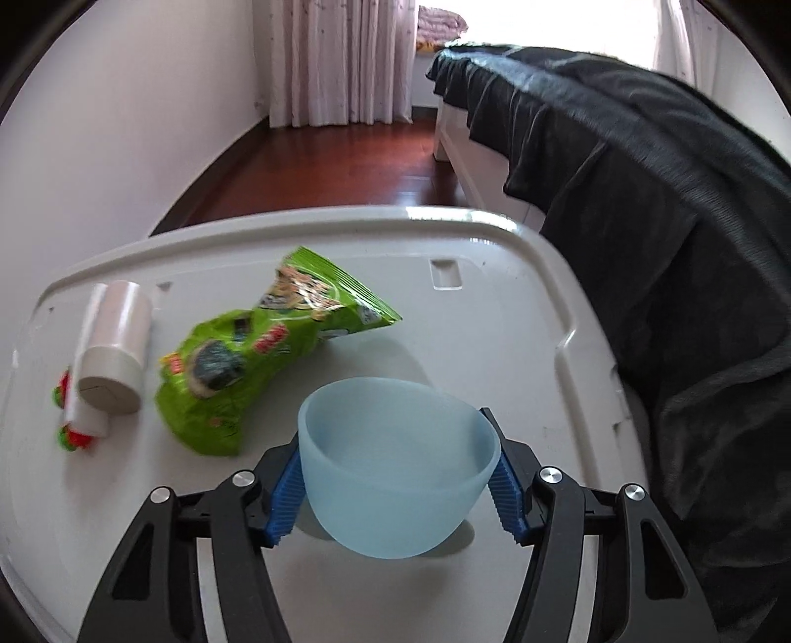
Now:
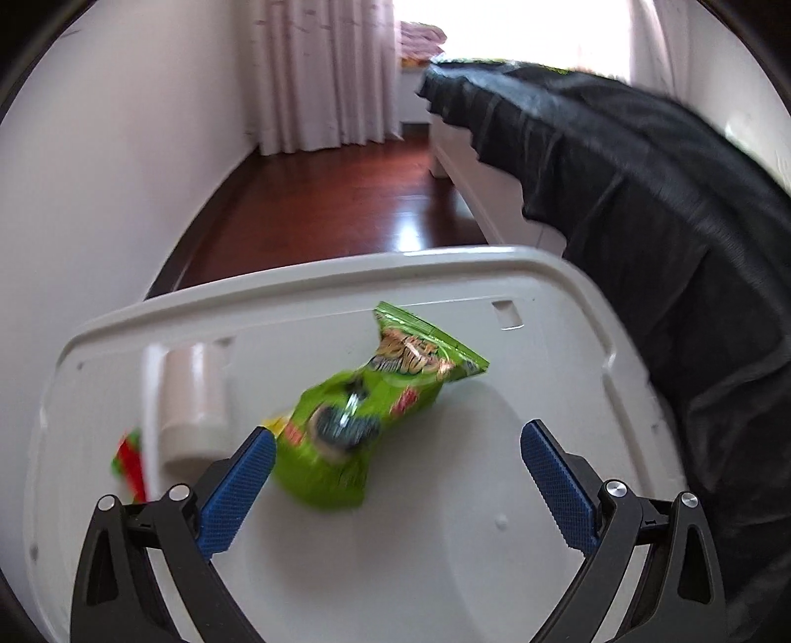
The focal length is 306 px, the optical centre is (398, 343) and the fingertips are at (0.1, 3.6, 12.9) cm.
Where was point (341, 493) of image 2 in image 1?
[214, 434]
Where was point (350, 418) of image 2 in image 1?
[226, 354]
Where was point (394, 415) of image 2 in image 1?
[260, 351]
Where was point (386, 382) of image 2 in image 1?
[269, 320]
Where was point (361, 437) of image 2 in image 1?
[224, 373]
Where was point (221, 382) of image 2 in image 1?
[146, 320]
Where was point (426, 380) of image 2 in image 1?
[298, 317]
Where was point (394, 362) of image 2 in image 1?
[282, 299]
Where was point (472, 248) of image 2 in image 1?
[427, 208]
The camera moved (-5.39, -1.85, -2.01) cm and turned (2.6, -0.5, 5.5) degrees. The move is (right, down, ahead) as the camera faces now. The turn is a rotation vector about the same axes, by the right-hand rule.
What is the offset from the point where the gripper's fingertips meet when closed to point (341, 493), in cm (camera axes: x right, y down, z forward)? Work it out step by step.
In image 1: (214, 434)
Lens distortion: too large to triangulate
Depth ≈ 13.8 cm
Right of the camera ≈ -2.8 cm
Down from the camera ≈ 7.5 cm
From the fingertips = (right, down, depth) − fingertips = (-2.8, 7.5, 13.8) − (0.1, 3.6, 12.9) = (-2.9, 3.9, 0.9) cm
Would the fingertips close on that exact spot? no
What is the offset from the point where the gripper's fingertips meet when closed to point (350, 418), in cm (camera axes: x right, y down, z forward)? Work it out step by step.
In image 1: (226, 354)
Lens distortion: too large to triangulate
Depth ≈ 14.3 cm
Right of the camera = (x − centre x) × depth ÷ focal length = (350 − 398) × 14.3 ÷ 306 = -2.2 cm
Down from the camera = (y − centre y) × depth ÷ focal length = (418 − 343) × 14.3 ÷ 306 = 3.5 cm
From the fingertips = (right, down, depth) − fingertips = (-2.2, 3.5, 14.3) − (0.1, 3.6, 12.9) = (-2.3, -0.1, 1.4) cm
Would the fingertips close on that exact spot? maybe
